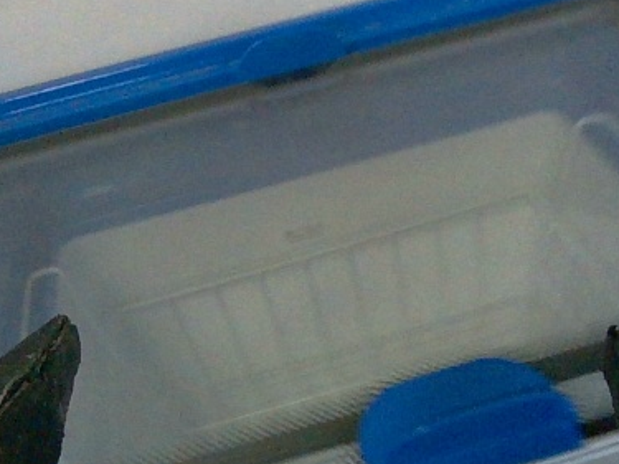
Tell me the distance from the camera to the point at (590, 55). Give it in centimeters.

42.2 cm

In three-dimensional space, how far apart are the point at (487, 0) and the point at (590, 55)? Give it in centimeters.

8.7 cm

What is the distance between the camera and the point at (42, 76)? Give it in centimeters.

44.5 cm

Which one's further back, the point at (155, 149) or the point at (487, 0)?

the point at (487, 0)

What is the distance between the point at (504, 407) and the point at (113, 157), measured point to point? Give it in centimeters.

27.7 cm

From the camera, how far is the point at (66, 40)? Give it in centimeters.

43.2 cm

Let me know the depth of the point at (113, 157). Give it in centimeters.

40.4 cm

